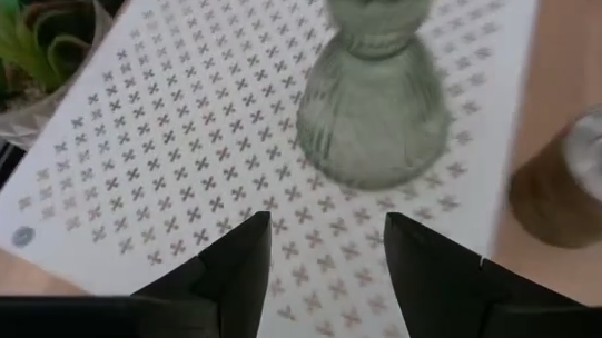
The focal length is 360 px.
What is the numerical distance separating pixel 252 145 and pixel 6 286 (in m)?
0.315

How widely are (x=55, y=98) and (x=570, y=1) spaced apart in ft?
1.553

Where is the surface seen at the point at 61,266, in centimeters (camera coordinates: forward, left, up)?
(16.3, 11.1, -4.5)

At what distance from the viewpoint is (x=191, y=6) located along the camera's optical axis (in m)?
0.216

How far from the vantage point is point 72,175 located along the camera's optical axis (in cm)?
18.1

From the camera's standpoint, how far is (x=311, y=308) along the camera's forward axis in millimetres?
141

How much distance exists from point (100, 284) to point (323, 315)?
99 millimetres

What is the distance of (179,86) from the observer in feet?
0.637

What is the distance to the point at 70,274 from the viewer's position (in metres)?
0.161

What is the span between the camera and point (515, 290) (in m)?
0.062

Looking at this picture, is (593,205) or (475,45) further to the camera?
(593,205)

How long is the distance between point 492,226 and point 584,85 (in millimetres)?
278

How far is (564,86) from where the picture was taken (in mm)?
330

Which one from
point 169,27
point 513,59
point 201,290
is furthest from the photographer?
point 169,27

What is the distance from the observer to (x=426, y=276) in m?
0.079

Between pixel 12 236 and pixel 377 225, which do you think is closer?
pixel 377 225

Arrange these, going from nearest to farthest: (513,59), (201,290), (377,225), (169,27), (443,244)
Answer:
(201,290)
(443,244)
(377,225)
(513,59)
(169,27)

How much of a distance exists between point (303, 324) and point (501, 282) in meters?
0.092

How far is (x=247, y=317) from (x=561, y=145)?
237mm

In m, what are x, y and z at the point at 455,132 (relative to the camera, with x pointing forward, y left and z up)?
(0.161, -0.069, 0.016)

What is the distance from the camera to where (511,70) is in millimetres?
169

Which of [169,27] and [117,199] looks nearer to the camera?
[117,199]

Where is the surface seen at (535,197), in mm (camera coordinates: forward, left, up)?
(266, -172, -21)
